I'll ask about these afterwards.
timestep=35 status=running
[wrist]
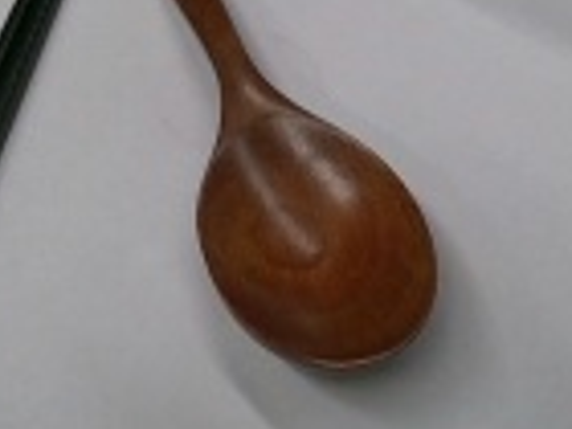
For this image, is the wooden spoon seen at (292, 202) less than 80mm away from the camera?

No

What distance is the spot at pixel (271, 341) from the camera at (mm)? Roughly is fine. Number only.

159

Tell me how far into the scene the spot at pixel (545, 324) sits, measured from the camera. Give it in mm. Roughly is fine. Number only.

162

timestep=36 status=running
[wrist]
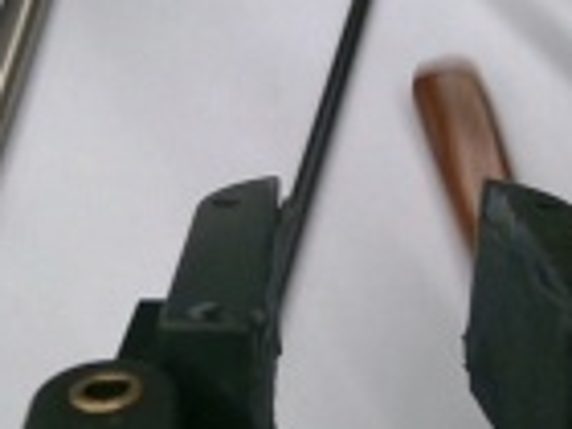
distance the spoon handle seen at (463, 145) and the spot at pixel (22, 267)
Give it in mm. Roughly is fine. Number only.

100

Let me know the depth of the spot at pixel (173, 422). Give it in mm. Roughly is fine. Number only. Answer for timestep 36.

67

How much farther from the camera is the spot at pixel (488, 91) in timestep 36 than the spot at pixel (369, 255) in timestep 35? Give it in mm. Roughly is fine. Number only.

48

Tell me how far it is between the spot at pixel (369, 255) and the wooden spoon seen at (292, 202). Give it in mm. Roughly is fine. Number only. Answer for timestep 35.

18

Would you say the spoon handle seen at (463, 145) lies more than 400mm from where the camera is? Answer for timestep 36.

No

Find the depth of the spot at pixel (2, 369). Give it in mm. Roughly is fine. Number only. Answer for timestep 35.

170

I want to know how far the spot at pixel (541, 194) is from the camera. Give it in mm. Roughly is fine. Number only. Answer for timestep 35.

180

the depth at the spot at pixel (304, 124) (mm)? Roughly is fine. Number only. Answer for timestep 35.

178

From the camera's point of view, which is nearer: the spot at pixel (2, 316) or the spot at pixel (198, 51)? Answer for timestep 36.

spot at pixel (2, 316)

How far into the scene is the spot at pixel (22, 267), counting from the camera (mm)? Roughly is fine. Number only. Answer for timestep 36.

197

